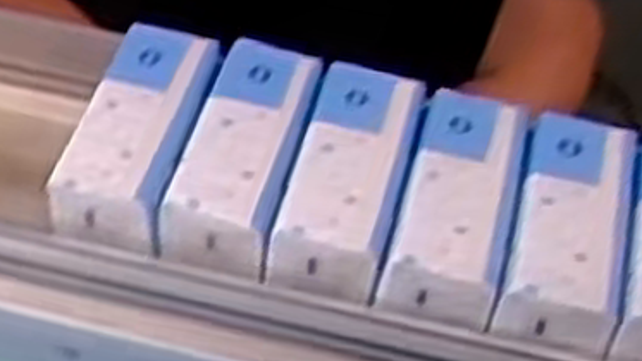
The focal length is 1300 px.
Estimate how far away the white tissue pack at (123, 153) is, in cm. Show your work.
Edges: (164, 28), (92, 242)
Physical span: about 13.7 cm
Span in the image = sqrt((164 - 92)^2 + (242 - 28)^2) = 226 px
Distance from the camera = focal length * physical span / span in the image = 1300 * 13.7 / 226 = 78.8 cm
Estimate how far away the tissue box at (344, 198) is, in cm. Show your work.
Edges: (374, 71), (314, 292)
Physical span: about 13.6 cm
Span in the image = sqrt((374 - 314)^2 + (292 - 71)^2) = 229 px
Distance from the camera = focal length * physical span / span in the image = 1300 * 13.6 / 229 = 77.2 cm
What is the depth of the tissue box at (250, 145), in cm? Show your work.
Edges: (268, 45), (202, 267)
Physical span: about 14.2 cm
Span in the image = sqrt((268 - 202)^2 + (267 - 45)^2) = 232 px
Distance from the camera = focal length * physical span / span in the image = 1300 * 14.2 / 232 = 79.6 cm
